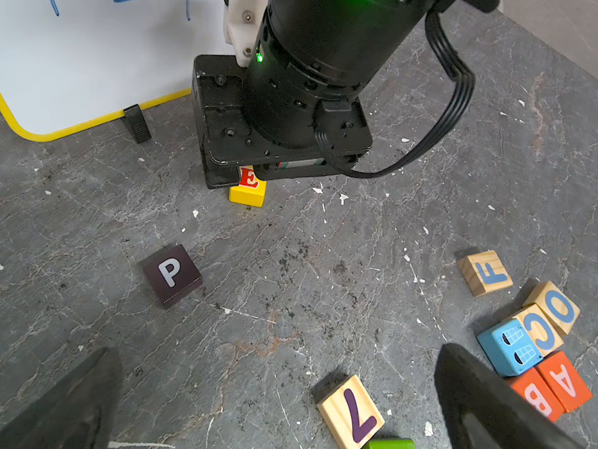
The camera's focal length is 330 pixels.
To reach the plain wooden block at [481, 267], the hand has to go right.
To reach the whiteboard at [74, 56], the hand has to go left.
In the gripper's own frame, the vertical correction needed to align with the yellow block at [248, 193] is 0.038 metres down.
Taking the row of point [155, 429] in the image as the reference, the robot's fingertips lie above it.
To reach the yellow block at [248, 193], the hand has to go left.
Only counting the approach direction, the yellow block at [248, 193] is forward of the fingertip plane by 0.173 metres.
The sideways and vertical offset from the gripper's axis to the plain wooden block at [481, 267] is 0.169 metres right and 0.092 metres down.
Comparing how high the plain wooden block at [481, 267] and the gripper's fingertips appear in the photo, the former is higher.
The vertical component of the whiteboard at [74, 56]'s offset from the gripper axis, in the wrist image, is 0.059 metres up.
